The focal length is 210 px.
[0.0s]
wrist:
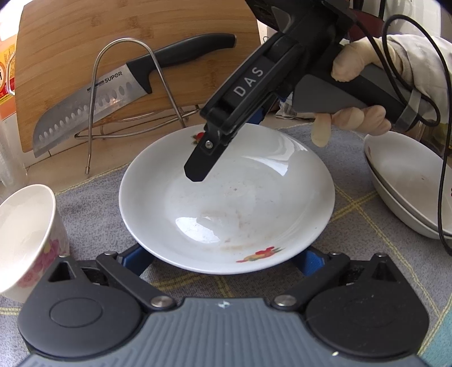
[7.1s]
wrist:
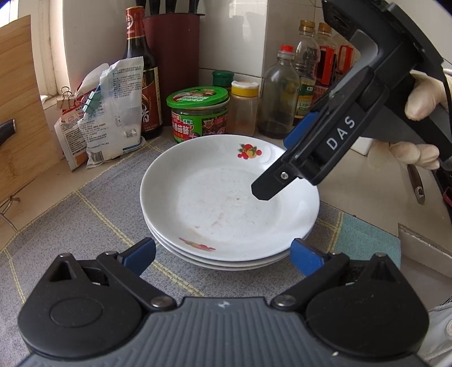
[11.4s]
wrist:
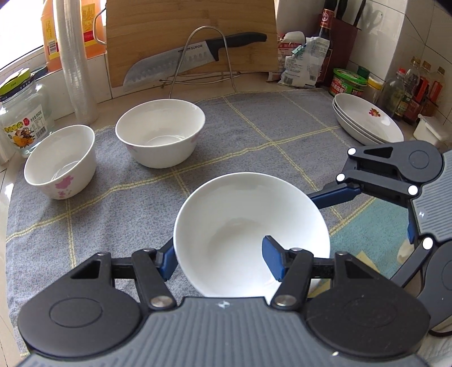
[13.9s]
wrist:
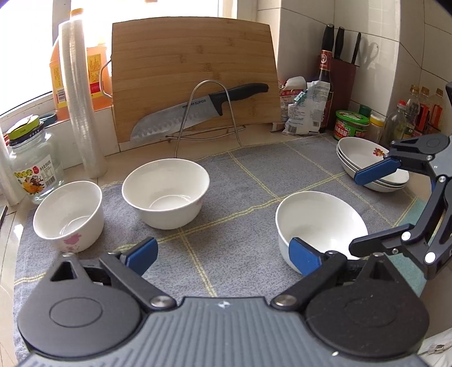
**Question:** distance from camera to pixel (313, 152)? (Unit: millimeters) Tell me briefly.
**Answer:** Roughly 455 millimetres from the viewpoint.

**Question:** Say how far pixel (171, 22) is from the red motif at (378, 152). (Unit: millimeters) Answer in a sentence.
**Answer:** The distance is about 551 millimetres.

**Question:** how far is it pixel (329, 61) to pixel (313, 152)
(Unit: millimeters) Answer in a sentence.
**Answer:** That's roughly 273 millimetres.

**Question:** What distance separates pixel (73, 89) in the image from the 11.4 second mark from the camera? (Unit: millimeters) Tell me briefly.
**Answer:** 265 millimetres.

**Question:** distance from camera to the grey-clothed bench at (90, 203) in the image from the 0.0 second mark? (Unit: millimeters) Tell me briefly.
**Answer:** 191 millimetres from the camera.

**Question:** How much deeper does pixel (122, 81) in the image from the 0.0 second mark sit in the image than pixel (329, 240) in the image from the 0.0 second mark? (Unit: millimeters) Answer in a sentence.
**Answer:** Pixel (122, 81) in the image from the 0.0 second mark is 43 millimetres farther back.

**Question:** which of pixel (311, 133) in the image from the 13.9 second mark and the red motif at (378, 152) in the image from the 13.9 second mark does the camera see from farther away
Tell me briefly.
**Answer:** Farther: pixel (311, 133) in the image from the 13.9 second mark

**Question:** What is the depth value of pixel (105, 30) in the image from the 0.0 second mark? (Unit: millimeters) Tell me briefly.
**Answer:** 174 millimetres from the camera.

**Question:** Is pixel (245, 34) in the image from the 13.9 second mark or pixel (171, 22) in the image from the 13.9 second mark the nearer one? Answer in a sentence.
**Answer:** That would be pixel (171, 22) in the image from the 13.9 second mark.

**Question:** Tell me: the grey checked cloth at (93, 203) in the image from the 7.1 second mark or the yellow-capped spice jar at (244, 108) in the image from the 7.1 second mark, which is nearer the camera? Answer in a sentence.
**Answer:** It looks like the grey checked cloth is nearer.

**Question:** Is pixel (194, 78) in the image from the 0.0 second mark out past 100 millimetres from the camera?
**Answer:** Yes

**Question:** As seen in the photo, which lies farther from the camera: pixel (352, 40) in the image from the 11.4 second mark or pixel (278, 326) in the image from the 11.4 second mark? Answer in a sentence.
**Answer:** Pixel (352, 40) in the image from the 11.4 second mark is more distant.

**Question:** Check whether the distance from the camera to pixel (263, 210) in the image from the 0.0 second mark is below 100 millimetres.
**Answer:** No

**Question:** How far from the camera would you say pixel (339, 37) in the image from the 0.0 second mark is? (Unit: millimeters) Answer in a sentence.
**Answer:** It's 117 millimetres away.

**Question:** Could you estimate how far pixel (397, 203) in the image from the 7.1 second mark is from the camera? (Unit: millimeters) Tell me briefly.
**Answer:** Looks like 265 millimetres.

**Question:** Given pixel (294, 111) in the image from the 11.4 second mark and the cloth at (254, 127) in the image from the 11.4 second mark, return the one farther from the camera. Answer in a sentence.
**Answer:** I'd go with pixel (294, 111) in the image from the 11.4 second mark.

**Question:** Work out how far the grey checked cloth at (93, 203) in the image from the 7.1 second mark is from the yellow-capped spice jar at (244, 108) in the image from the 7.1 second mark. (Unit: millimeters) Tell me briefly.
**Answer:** Around 282 millimetres, point to point.

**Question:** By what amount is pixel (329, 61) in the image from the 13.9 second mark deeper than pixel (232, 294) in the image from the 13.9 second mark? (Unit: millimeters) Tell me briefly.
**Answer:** About 245 millimetres further away.

